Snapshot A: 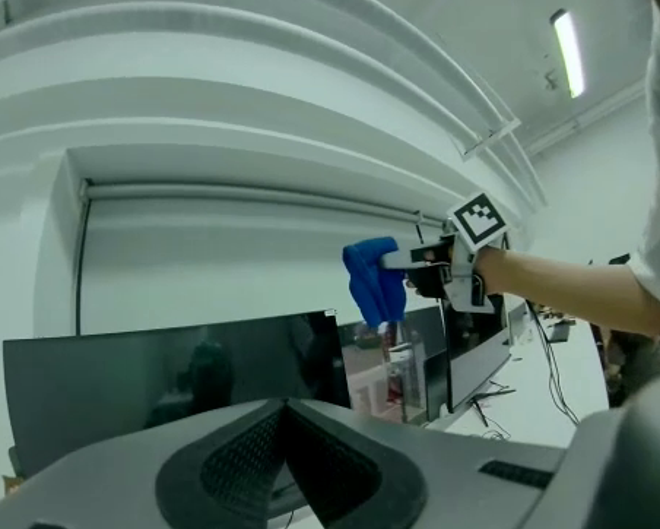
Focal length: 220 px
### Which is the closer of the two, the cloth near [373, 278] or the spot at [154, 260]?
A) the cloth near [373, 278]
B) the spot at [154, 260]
A

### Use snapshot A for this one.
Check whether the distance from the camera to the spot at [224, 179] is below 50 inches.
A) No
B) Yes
B

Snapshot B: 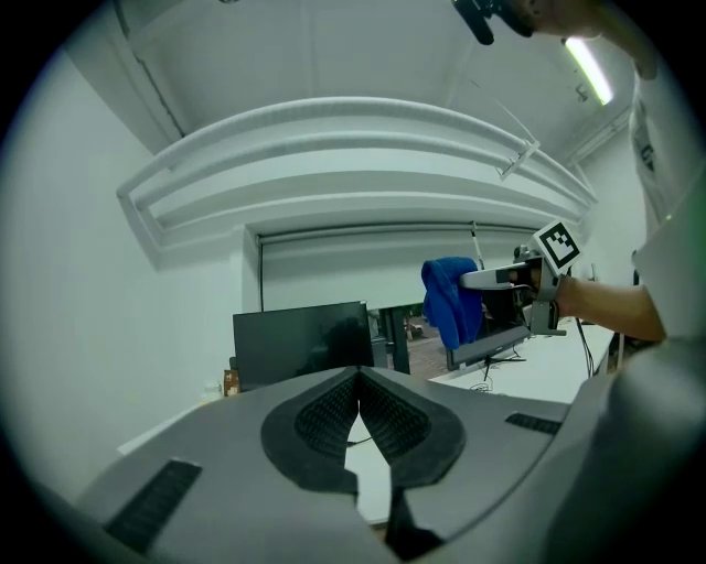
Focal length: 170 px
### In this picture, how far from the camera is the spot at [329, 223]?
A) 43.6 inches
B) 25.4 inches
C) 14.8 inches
A

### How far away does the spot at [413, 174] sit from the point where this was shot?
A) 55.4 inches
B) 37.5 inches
B

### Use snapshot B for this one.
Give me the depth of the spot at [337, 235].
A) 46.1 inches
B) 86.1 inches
A

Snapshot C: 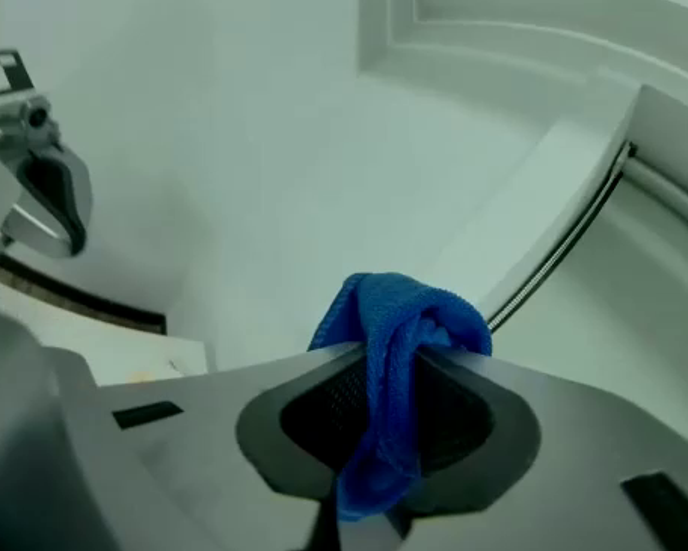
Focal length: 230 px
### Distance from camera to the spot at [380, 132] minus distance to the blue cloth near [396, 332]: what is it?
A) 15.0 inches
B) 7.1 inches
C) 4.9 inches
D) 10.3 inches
A

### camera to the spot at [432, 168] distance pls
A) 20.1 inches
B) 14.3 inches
B

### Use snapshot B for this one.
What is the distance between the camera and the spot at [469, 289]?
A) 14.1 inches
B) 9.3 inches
B

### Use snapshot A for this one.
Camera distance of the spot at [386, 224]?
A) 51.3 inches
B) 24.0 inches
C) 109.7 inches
A

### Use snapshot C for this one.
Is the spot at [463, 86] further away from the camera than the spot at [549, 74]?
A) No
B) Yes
B

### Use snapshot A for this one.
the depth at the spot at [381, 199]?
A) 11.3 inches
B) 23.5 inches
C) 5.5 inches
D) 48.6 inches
D

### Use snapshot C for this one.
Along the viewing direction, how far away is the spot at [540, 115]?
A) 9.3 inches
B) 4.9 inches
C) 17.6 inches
A

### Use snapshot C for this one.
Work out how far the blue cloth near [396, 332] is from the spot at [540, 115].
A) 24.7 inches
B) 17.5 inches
B

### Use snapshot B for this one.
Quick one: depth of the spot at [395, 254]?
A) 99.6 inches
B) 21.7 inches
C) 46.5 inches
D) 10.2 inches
C

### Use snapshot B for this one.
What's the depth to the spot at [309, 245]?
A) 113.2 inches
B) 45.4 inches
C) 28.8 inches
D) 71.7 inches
B

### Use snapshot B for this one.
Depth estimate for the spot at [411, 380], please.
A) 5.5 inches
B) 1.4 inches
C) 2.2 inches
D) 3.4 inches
D

